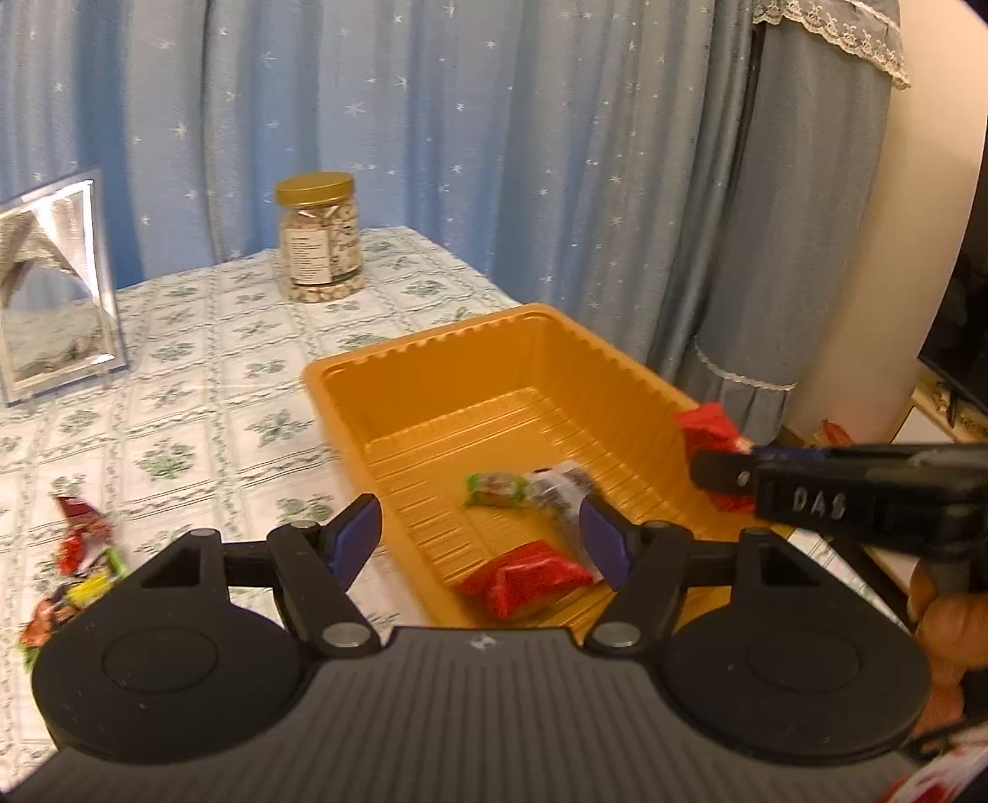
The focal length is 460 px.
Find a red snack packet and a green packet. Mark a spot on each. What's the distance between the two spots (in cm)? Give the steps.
Red snack packet: at (533, 572), depth ≈ 20.7 cm
Green packet: at (495, 489), depth ≈ 28.2 cm
Gap across the image ≈ 3.0 cm
Depth gap = 28.2 - 20.7 = 7.5 cm
Straight-line distance = √(gap across the image² + depth gap²) = √(3.0² + 7.5²) = 8.1 cm
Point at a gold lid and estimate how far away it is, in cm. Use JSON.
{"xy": [303, 191], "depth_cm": 43.6}
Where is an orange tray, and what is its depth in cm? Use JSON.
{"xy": [519, 391], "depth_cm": 38.9}
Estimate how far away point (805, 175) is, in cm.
79.2
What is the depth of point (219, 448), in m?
0.309
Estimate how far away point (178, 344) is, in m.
0.420
